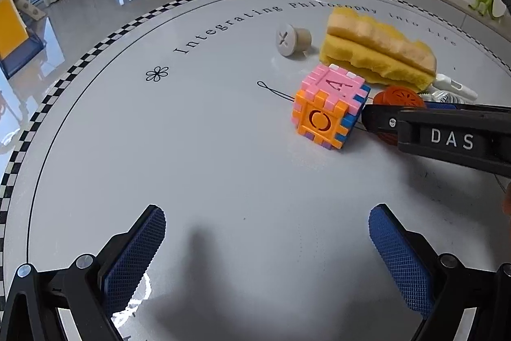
For the foam cube, the width is 4.0 cm.
Looking at the yellow sponge @ 376,35 and the foam cube, the one further back is the yellow sponge.
